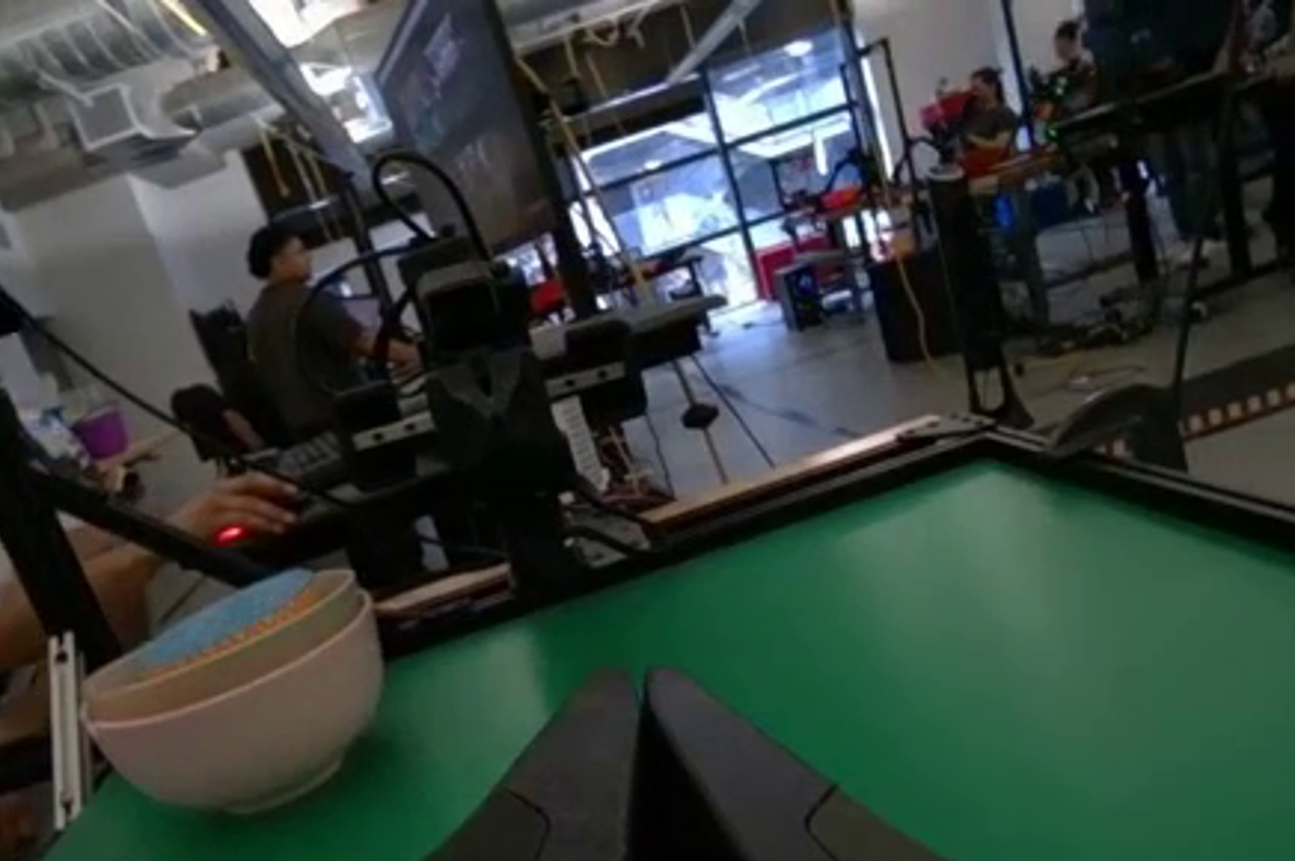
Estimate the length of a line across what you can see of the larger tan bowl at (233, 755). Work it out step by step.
Actual size: about 14.6 cm
Edge pixels: (137, 785), (381, 669)
Size in pixels = sqrt((381 - 137)^2 + (785 - 669)^2) = 270 px
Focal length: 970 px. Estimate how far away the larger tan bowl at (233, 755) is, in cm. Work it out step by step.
Distance = focal length * actual size / size in pixels = 970 * 14.6 / 270 = 52.5 cm
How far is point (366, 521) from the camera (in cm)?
114.1
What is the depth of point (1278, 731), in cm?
35.5
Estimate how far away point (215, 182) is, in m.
4.855
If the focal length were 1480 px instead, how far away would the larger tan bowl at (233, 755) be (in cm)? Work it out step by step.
Distance = focal length * actual size / size in pixels = 1480 * 14.6 / 270 = 80.0 cm
